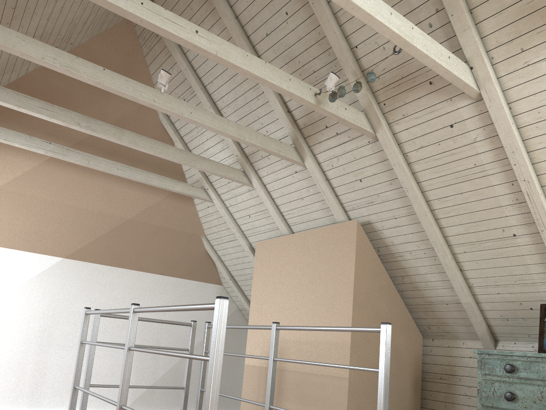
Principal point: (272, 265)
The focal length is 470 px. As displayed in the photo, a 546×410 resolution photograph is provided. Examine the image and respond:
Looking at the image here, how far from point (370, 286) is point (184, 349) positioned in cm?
130

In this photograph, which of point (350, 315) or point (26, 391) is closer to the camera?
point (350, 315)

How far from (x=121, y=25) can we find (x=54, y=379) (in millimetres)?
2803

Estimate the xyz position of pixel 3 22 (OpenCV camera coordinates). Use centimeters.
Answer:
(-137, -124, 238)

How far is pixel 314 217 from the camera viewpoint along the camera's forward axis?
132 inches

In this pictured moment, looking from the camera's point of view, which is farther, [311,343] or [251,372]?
[251,372]

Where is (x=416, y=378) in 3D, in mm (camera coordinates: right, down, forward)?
(981, 768, 3214)

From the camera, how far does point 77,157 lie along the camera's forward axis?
3364 millimetres

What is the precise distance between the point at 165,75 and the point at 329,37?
0.87m

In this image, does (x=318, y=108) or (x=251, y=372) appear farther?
(x=251, y=372)

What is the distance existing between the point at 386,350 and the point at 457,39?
4.55 feet

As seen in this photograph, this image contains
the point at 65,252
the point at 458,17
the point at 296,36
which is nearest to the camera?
the point at 458,17

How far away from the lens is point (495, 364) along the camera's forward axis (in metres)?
2.37

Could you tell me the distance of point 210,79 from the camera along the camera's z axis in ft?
10.5

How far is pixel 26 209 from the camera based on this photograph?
12.1 ft

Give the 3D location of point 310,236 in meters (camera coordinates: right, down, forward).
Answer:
(0.27, -0.21, 3.36)

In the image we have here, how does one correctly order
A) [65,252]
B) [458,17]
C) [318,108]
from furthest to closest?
[65,252], [318,108], [458,17]

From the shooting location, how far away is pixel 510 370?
2.28 meters

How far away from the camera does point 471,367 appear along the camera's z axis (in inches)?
121

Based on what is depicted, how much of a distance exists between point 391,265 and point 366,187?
589 mm

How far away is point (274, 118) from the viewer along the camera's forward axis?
3029 millimetres

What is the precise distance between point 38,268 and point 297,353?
7.51 ft

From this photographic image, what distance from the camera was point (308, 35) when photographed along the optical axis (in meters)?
2.51
